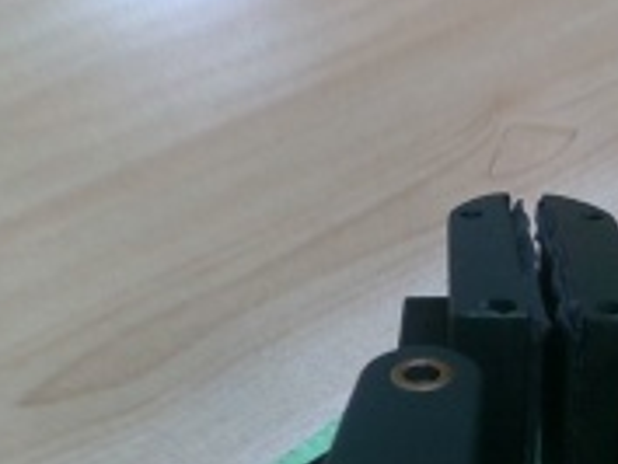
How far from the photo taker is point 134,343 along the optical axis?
0.185 meters

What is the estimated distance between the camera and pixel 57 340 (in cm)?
18.7

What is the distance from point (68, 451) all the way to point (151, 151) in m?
0.080

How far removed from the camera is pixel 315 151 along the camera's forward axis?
211mm

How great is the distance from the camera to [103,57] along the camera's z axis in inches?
9.15

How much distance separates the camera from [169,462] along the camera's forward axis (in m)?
0.170

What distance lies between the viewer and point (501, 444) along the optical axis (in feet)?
0.271

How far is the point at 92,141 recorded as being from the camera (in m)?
0.217

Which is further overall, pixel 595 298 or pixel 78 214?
pixel 78 214

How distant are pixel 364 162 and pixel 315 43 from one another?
0.150ft

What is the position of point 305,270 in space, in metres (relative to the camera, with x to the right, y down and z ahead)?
(0.000, 0.010, 0.192)

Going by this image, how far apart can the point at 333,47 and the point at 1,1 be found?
0.316 feet

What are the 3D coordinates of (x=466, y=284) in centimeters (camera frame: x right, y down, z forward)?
(1.9, 0.6, 8.9)

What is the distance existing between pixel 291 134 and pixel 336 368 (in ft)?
0.230

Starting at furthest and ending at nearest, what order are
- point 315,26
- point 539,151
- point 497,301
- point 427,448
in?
point 315,26 > point 539,151 > point 497,301 > point 427,448

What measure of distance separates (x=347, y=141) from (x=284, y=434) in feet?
0.273

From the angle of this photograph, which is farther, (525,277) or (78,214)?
(78,214)

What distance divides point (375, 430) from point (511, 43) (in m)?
0.188

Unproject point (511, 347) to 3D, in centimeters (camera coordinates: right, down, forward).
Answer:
(2.3, 1.3, 8.2)

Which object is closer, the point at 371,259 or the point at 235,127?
the point at 371,259

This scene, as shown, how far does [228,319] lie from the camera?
0.187 m

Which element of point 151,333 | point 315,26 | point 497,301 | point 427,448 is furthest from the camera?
point 315,26

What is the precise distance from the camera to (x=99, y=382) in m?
0.181
